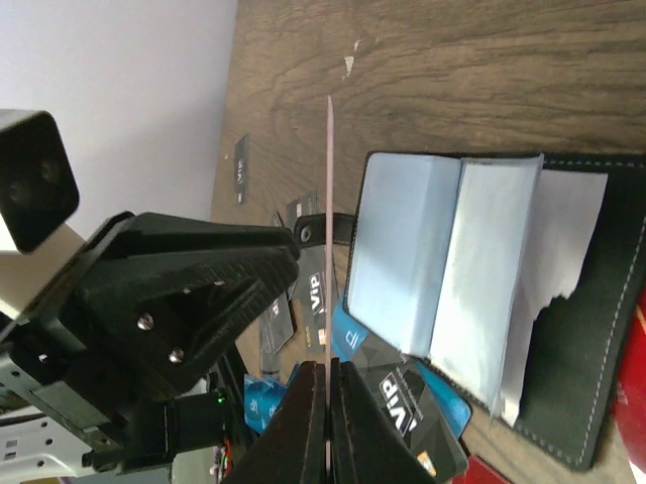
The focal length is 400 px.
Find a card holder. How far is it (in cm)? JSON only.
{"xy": [579, 333], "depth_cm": 13.1}
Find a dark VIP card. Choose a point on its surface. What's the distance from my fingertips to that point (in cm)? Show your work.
Where the fingertips would meet: at (327, 384), depth ≈ 9.5 cm
Dark VIP card: at (240, 151), depth ≈ 49.7 cm
Ahead = object depth − fingertip depth = 49.7 − 9.5 = 40.2 cm
Right of the fingertips ≈ -10.3 cm
Down from the fingertips ≈ -14.9 cm
Distance = √(ahead² + right² + down²) = √(40.2² + (-10.3)² + (-14.9)²) = 44.1 cm
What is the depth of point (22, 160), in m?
0.142
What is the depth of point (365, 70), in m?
0.257
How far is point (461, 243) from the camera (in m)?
0.168
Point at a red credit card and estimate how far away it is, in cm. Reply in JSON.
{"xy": [482, 469], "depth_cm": 16.7}
